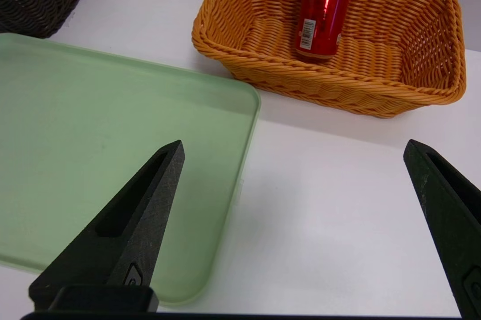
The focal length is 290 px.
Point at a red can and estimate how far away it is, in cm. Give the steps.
Pixel: (322, 14)
Opposite edges: (298, 23), (341, 30)
Span in pixels = sqrt((341 - 298)^2 + (30 - 23)^2) = 44 px
Physical span: about 5.4 cm
Depth = focal length * physical span / span in pixels = 290 * 5.4 / 44 = 35.6 cm
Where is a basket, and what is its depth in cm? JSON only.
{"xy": [393, 72], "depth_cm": 40.0}
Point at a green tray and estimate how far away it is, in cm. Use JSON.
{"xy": [84, 108], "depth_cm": 35.9}
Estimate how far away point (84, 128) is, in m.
0.35
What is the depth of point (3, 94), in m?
0.36
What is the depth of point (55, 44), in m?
0.39
